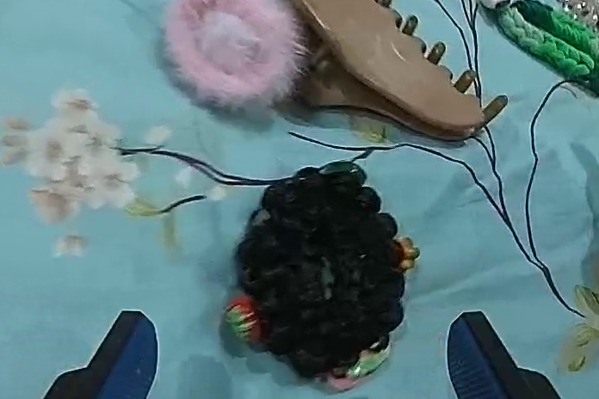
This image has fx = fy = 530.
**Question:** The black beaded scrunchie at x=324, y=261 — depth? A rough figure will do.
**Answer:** It's 16 centimeters away.

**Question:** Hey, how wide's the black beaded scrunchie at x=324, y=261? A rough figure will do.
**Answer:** Somewhere near 5 centimeters.

